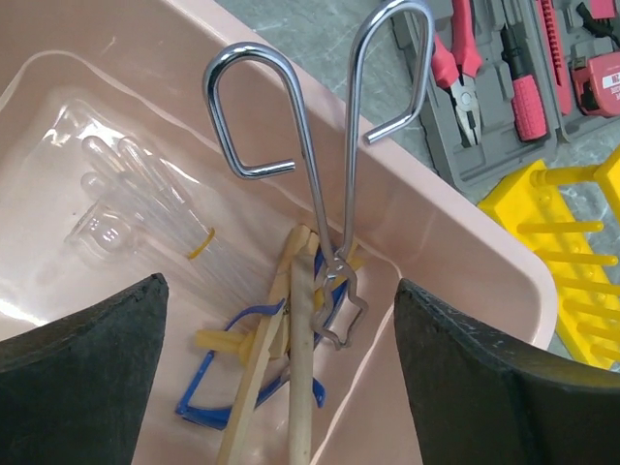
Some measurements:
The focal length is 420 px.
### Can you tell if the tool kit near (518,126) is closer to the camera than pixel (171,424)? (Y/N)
N

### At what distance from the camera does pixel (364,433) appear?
28.9 centimeters

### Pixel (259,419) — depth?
29.7 centimeters

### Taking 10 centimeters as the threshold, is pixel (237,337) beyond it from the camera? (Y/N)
Y

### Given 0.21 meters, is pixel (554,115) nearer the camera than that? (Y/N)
N

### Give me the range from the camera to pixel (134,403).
11.6 centimeters

